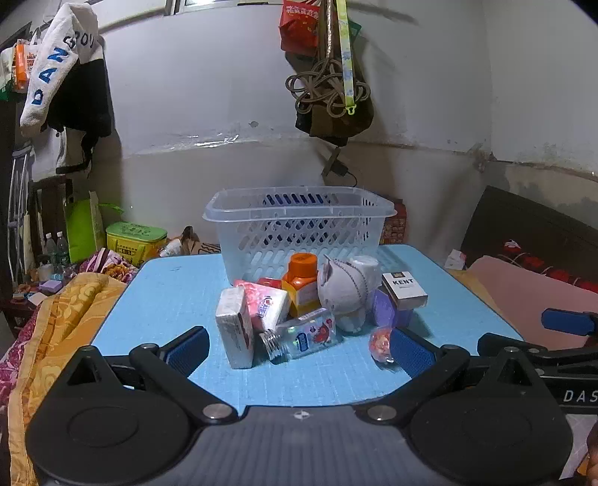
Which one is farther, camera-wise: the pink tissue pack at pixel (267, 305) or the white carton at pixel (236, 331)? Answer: The pink tissue pack
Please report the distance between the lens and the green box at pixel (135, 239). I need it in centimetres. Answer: 98.9 cm
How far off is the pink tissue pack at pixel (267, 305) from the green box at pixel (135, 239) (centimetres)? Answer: 93.6 cm
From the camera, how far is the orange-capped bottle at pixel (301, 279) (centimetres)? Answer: 32.5 cm
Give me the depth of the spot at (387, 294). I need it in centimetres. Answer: 30.3 cm
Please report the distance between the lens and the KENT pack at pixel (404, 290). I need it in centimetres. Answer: 28.6 cm
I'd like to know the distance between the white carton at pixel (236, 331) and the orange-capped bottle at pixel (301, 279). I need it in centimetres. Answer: 10.8 cm
